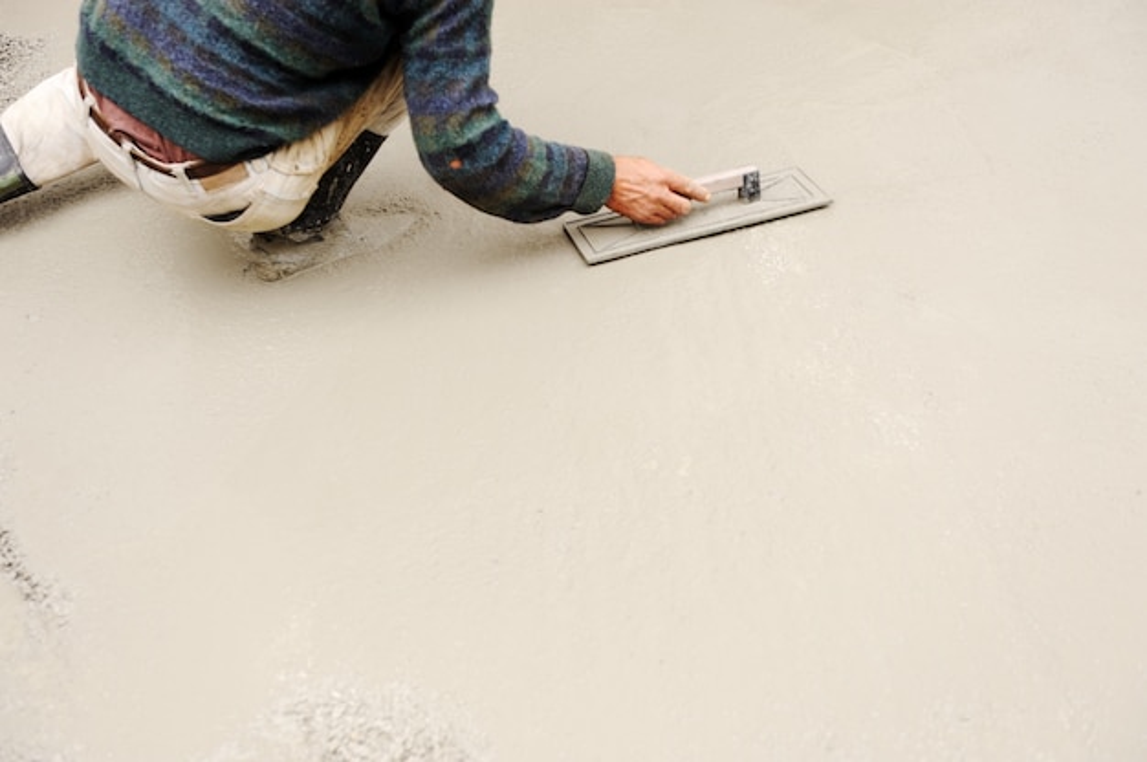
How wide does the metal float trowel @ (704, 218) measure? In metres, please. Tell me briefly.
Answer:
The metal float trowel @ (704, 218): about 0.10 m.
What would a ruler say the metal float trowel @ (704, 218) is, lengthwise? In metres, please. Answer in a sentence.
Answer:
I'd put the metal float trowel @ (704, 218) at 0.43 m.
